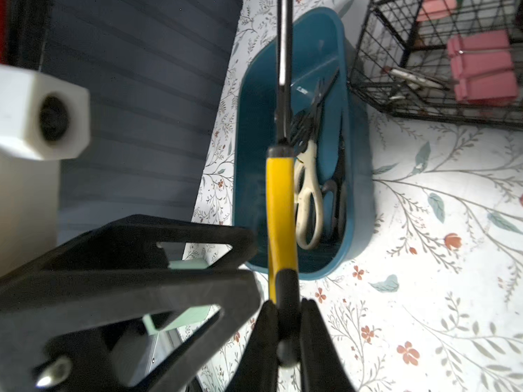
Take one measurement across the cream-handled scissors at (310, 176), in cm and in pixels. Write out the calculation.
Physical span ≈ 19.4 cm
Opposite edges: (303, 248), (320, 81)
Apparent span = √((320 - 303)² + (248 - 81)²) = 168 px
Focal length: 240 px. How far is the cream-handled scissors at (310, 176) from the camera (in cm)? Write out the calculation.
Depth = focal length · physical span / apparent span = 240 · 19.4 / 168 = 27.7 cm
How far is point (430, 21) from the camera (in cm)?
21.0
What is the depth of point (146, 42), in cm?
43.4
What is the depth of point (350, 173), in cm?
18.1
